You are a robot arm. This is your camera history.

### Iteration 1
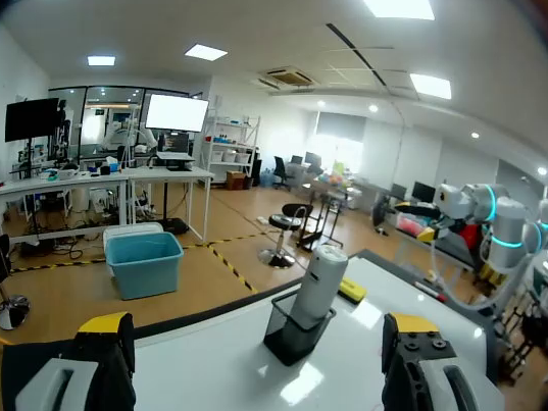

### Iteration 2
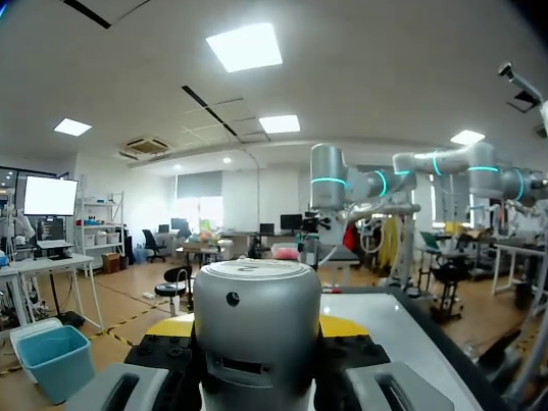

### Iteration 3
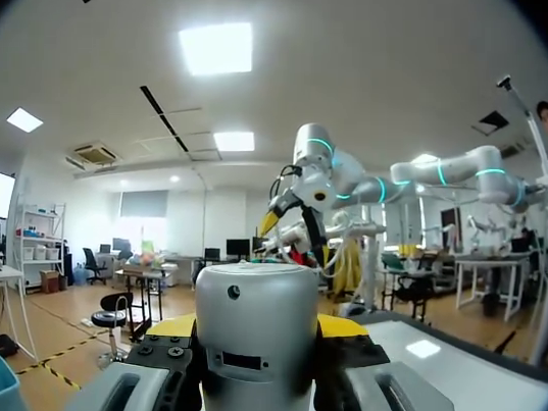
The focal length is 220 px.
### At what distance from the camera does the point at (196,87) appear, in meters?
about 1.96 m

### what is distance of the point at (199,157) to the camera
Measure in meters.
about 3.83 m

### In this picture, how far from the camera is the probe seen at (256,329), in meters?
about 0.06 m

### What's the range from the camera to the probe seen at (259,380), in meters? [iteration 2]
about 0.06 m

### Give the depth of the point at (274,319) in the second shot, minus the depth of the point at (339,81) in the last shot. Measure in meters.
-1.88 m

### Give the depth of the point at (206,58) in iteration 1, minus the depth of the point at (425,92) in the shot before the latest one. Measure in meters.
1.09 m

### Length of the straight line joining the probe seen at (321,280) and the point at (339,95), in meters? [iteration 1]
about 4.61 m

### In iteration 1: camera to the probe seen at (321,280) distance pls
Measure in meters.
about 0.25 m

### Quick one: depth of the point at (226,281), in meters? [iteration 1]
about 1.64 m

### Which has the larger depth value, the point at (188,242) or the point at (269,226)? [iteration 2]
the point at (269,226)

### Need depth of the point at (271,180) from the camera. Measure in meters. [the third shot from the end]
about 5.57 m

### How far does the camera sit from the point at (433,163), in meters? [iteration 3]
about 0.62 m

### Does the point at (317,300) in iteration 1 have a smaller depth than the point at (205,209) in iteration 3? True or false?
true

